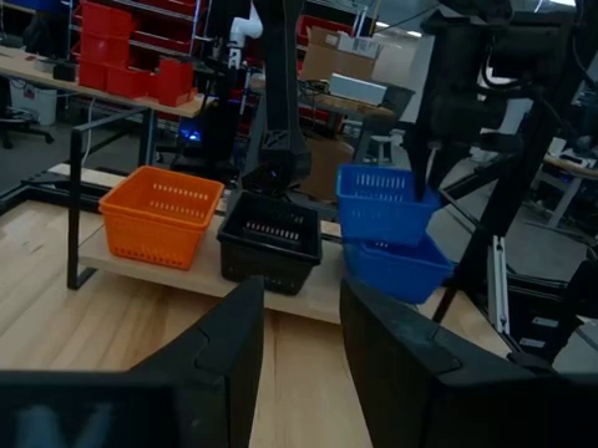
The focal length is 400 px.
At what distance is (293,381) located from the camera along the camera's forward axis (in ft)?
1.31

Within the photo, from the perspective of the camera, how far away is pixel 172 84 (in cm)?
198.0

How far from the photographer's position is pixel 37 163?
9.282 feet

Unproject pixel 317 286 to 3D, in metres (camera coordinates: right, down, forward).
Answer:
(0.021, 0.077, 0.495)

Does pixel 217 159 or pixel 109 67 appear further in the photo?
pixel 217 159

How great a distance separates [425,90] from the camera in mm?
482

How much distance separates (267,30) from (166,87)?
1608 mm

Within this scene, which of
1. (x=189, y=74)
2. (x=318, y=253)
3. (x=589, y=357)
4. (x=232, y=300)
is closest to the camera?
(x=232, y=300)

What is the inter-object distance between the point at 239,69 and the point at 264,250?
201.5 centimetres

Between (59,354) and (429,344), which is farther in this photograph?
(59,354)

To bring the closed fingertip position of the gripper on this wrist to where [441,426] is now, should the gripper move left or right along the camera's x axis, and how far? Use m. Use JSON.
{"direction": "right", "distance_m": 0.018}

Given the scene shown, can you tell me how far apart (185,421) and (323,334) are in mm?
464

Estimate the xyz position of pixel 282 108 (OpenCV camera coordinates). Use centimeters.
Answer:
(-2.5, -16.4, 57.6)

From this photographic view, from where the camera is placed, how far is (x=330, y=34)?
8.160ft

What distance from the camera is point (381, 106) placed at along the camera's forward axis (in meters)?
2.32

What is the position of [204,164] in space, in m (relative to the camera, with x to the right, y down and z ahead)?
(-0.794, -0.497, 3.354)

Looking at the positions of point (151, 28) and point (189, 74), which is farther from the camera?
point (151, 28)

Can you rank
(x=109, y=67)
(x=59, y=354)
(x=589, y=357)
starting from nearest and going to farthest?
(x=59, y=354) < (x=109, y=67) < (x=589, y=357)

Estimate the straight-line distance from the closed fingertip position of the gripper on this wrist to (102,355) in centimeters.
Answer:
32.7

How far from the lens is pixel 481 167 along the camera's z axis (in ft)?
2.11

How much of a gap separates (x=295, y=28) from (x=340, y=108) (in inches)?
63.39

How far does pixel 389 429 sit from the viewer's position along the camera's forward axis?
7.7 cm

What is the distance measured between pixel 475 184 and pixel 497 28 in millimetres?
253

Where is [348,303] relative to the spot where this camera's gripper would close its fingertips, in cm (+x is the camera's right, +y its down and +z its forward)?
(0.9, -0.1, -1.0)

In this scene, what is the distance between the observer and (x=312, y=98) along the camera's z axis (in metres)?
2.12

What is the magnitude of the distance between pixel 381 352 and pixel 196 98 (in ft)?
8.15

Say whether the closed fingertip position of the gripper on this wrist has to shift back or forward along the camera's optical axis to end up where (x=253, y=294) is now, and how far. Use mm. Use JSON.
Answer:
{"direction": "back", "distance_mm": 20}
